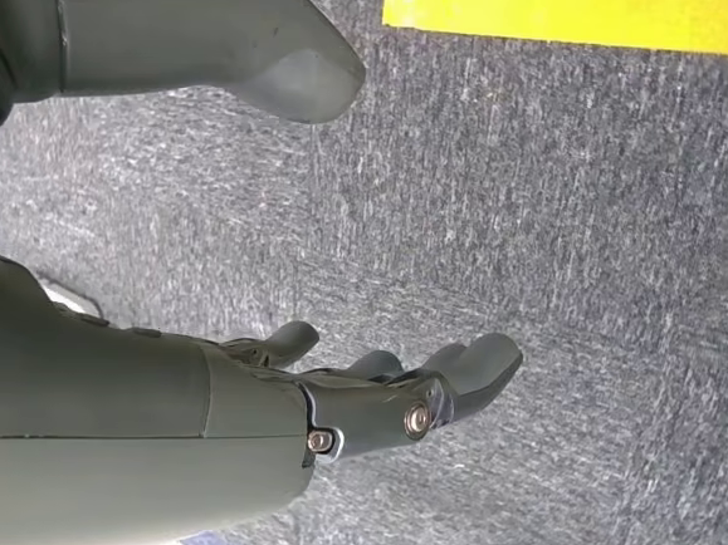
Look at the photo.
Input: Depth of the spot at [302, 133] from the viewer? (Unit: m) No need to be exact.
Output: 0.58
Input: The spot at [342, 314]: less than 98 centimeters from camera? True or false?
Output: true
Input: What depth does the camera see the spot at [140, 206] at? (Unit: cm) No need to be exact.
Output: 71
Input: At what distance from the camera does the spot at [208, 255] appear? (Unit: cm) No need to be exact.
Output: 67
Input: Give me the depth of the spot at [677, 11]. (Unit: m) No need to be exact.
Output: 0.40
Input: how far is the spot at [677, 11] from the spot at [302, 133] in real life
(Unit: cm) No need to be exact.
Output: 34
